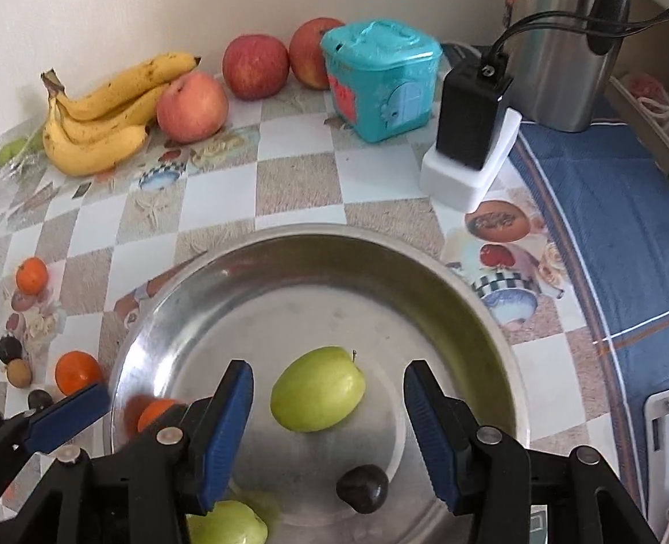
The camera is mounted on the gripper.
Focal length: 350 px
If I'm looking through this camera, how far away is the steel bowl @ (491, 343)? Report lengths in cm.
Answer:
I'd estimate 16.5 cm.
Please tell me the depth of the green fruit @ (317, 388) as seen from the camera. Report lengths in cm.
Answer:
The camera is 16.4 cm from the green fruit @ (317, 388).
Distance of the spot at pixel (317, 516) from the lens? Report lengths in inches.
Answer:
6.2 in.
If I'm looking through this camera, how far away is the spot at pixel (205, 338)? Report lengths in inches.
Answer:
8.3 in.
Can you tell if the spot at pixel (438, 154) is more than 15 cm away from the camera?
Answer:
Yes.
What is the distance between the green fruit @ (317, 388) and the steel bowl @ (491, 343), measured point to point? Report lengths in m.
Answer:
Straight line: 0.091 m.
